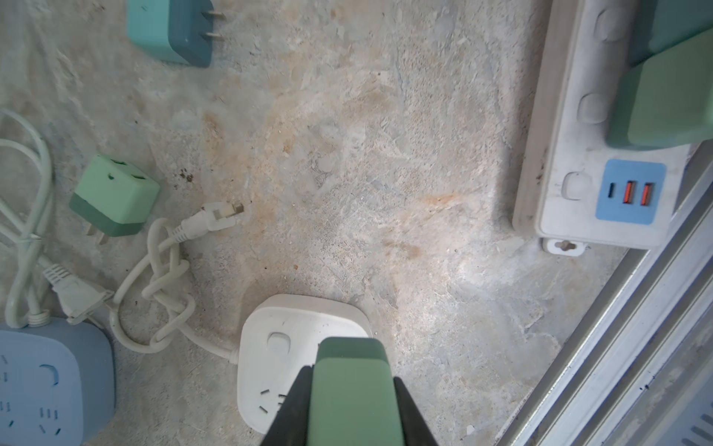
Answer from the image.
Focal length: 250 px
**Question:** Are the camera and the light green plug at pixel (114,195) separated by more than 7.5 cm?
(1) Yes
(2) No
**Answer:** (1)

**Question:** Are the camera and the spot at pixel (328,66) separated by more than 30 cm?
(1) No
(2) Yes
**Answer:** (1)

**Question:** Okay, the spot at pixel (423,401) versus the white square socket block at pixel (277,367): which one's closer to the camera?
(1) the white square socket block at pixel (277,367)
(2) the spot at pixel (423,401)
**Answer:** (1)

**Question:** whats closer to the camera the spot at pixel (52,312) or the spot at pixel (266,313)
(1) the spot at pixel (266,313)
(2) the spot at pixel (52,312)
**Answer:** (1)

**Question:** Give an estimate of the distance between the light green plug at pixel (114,195) and the white square socket block at pixel (277,367).
(1) 16.5 cm
(2) 8.1 cm
**Answer:** (1)

**Question:** How far away from the viewer does the spot at pixel (462,364) sit?
(1) 20.3 cm
(2) 11.2 cm
**Answer:** (1)

**Question:** Guess how far the spot at pixel (165,187) is from the lens.
(1) 35.2 cm
(2) 20.3 cm
(3) 11.7 cm
(4) 6.7 cm
**Answer:** (2)

